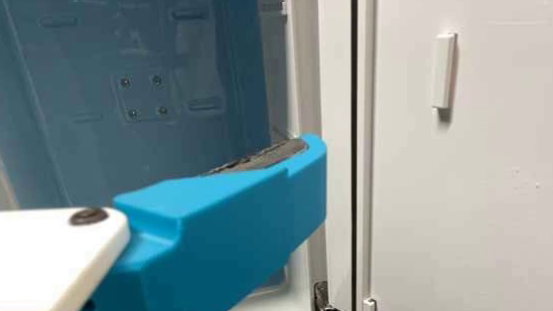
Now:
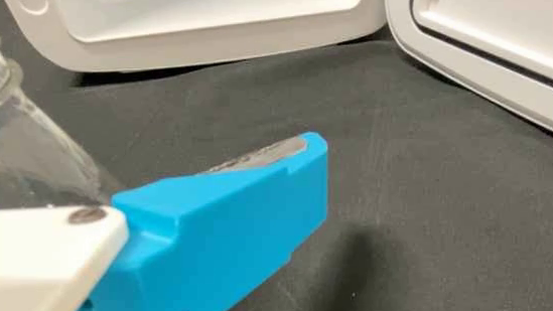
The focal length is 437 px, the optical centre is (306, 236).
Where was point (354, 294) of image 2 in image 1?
out of view
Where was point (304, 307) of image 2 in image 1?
out of view
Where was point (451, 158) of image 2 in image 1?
out of view
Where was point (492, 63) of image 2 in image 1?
out of view
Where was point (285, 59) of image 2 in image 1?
out of view
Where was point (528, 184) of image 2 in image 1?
out of view
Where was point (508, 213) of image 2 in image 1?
out of view
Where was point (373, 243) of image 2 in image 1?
out of view
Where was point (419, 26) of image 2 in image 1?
out of view
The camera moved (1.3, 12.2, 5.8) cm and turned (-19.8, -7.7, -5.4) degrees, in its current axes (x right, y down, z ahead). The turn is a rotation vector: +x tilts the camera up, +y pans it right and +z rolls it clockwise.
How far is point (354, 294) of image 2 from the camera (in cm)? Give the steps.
Same point in image 1: out of view, so can't triangulate
Depth ≈ 19.2 cm
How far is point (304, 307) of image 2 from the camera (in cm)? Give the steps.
Same point in image 1: out of view, so can't triangulate
Depth ≈ 18.9 cm
